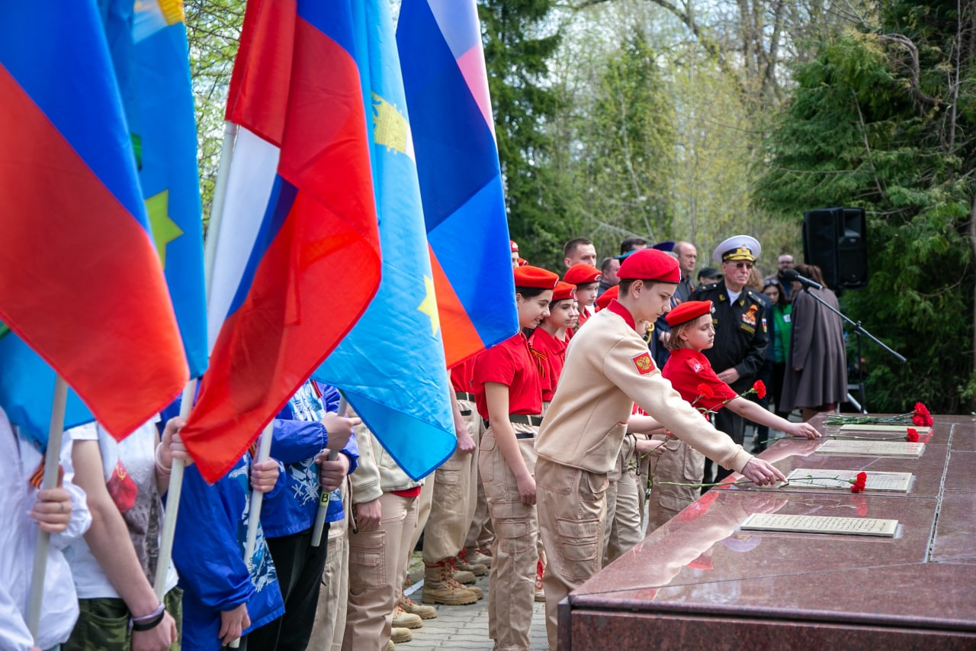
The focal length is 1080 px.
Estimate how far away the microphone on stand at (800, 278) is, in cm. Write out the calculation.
Edges: (782, 270), (822, 289)
Physical size ≈ 41.3 cm
Size in pixels = √((822 − 782)² + (289 − 270)²) = 44 px
Distance from the camera = focal length × physical size ÷ size in pixels = 1080 × 41.3 ÷ 44 = 1013.7 cm
